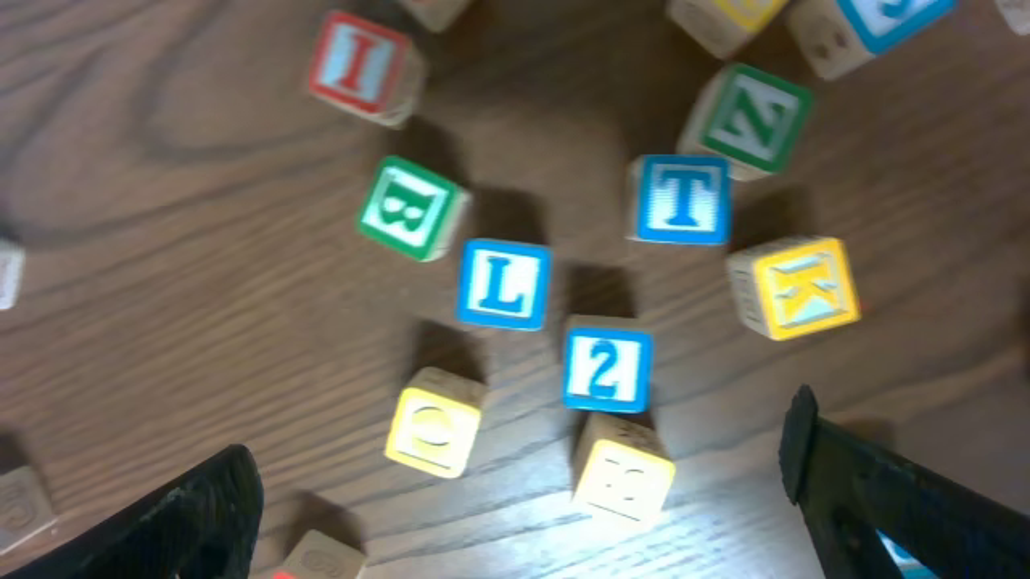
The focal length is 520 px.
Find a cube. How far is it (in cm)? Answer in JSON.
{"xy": [749, 114], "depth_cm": 17.5}
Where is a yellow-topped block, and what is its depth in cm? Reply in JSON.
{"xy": [435, 427], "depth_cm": 19.4}
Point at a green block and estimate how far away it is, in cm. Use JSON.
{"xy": [412, 209], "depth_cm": 18.6}
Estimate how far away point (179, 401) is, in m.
0.23
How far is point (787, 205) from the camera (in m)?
0.21
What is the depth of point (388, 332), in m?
0.22
